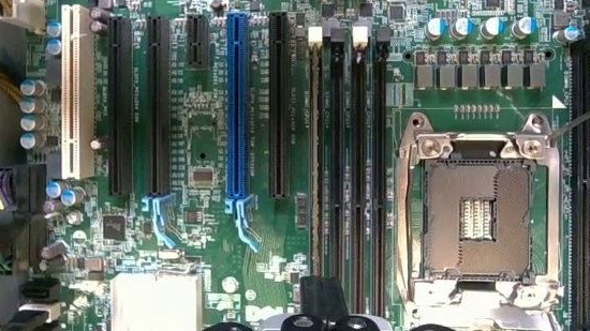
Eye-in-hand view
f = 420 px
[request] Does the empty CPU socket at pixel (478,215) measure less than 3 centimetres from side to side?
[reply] No
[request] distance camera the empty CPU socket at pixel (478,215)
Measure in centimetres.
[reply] 20.4 centimetres
